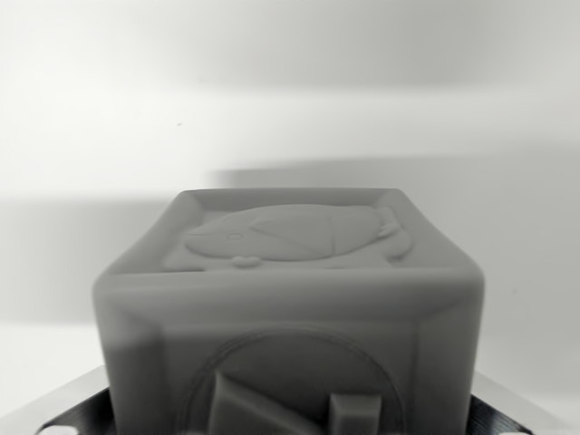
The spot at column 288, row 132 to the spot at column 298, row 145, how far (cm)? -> Estimated: 0.4cm.
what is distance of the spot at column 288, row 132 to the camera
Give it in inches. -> I'd say 5.0in.
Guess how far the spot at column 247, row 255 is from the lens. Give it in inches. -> The spot at column 247, row 255 sits about 3.1in away.
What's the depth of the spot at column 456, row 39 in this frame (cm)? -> Its depth is about 12.0cm.
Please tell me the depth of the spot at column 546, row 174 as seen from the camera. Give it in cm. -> It's roughly 13.0cm from the lens.
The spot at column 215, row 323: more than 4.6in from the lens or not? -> no
